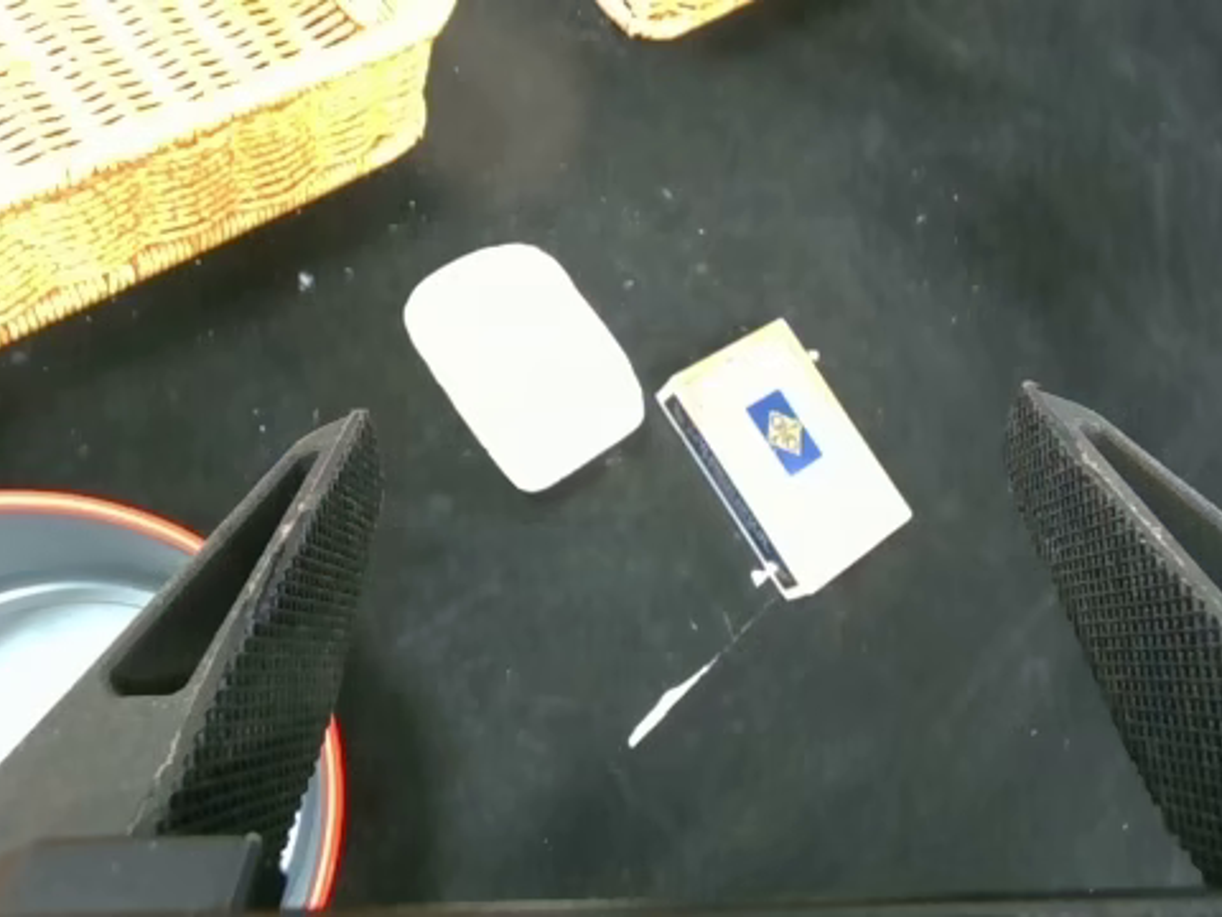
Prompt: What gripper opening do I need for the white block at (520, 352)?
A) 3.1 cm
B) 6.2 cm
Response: B)

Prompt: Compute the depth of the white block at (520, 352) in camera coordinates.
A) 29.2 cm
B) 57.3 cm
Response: A)

